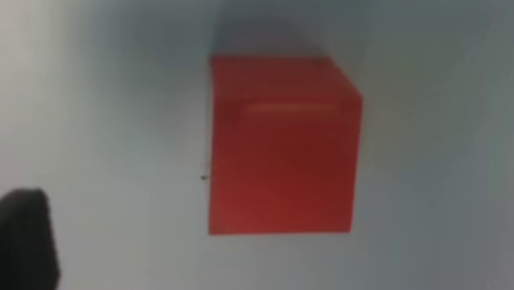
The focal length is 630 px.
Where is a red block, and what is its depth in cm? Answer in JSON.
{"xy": [286, 112], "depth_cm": 17.1}
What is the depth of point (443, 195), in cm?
22.7
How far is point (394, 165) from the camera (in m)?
0.22
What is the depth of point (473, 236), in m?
0.23
